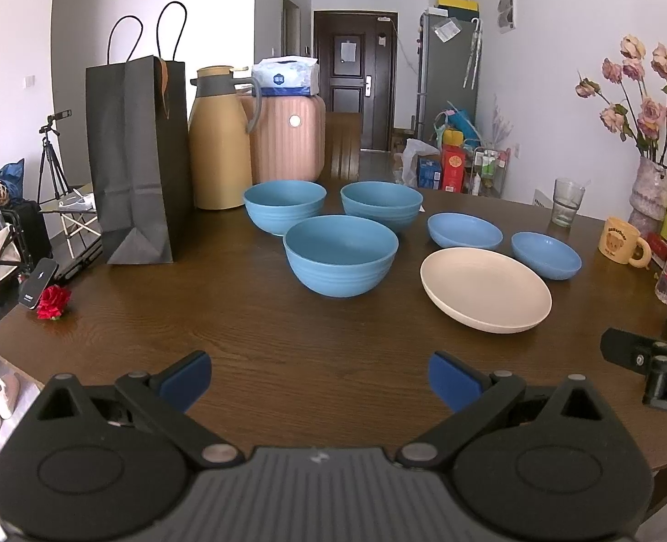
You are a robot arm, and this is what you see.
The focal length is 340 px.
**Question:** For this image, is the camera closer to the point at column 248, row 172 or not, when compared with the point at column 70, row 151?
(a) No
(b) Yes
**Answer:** b

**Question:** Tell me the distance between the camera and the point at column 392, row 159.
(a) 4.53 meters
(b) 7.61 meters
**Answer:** a

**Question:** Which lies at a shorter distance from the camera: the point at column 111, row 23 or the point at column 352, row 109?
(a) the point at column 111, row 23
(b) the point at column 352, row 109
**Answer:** a

